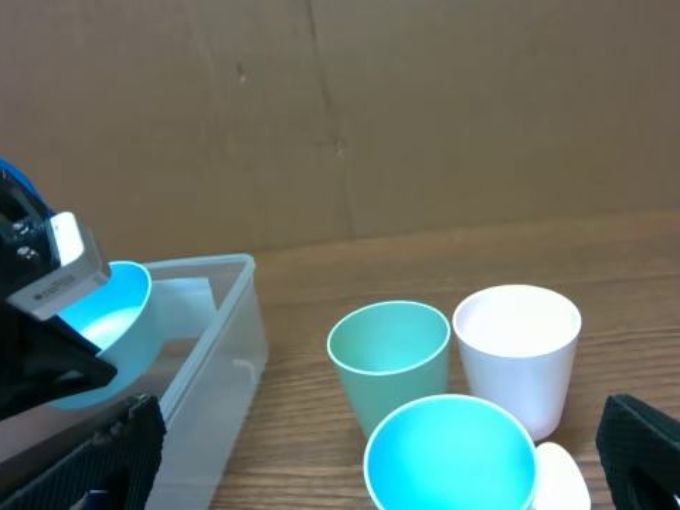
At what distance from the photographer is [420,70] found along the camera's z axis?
20.80 inches

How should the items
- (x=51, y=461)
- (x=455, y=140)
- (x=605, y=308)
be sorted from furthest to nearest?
(x=455, y=140)
(x=605, y=308)
(x=51, y=461)

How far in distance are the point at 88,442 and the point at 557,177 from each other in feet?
1.93

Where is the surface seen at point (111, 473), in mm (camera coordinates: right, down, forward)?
(-39, 38, 82)

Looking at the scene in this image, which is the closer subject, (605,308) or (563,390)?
(563,390)

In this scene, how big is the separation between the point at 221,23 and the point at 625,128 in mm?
491

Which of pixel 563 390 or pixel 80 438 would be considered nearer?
pixel 80 438

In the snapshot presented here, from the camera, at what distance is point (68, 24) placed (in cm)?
57.1

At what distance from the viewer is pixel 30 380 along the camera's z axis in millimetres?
271

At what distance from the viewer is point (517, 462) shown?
208 mm

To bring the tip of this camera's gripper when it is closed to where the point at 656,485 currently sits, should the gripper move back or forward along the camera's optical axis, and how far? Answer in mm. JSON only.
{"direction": "back", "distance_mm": 20}

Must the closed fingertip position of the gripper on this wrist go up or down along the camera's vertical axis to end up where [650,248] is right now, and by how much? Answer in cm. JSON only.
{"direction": "up", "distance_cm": 4.1}

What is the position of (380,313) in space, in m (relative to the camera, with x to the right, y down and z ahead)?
(0.029, 0.041, 0.323)

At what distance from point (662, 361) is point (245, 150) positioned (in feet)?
1.67

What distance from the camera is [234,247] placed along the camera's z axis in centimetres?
67.6

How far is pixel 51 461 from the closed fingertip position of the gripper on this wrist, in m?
0.06

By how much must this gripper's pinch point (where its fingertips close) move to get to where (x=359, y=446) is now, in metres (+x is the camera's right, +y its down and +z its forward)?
(0.007, 0.100, 0.226)

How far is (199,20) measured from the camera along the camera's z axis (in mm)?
544

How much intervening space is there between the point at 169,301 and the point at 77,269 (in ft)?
0.66

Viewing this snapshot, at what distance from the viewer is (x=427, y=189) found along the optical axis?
59.1cm

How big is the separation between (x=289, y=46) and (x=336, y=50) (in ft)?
0.18

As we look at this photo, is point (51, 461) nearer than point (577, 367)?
Yes

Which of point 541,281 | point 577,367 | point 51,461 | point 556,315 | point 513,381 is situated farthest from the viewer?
point 541,281

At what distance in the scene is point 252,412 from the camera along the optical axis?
37.4cm

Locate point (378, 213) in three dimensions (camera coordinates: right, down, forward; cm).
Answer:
(5.4, -5.6, 61.6)

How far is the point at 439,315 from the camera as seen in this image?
0.30 meters

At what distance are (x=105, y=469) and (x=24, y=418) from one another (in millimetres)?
433
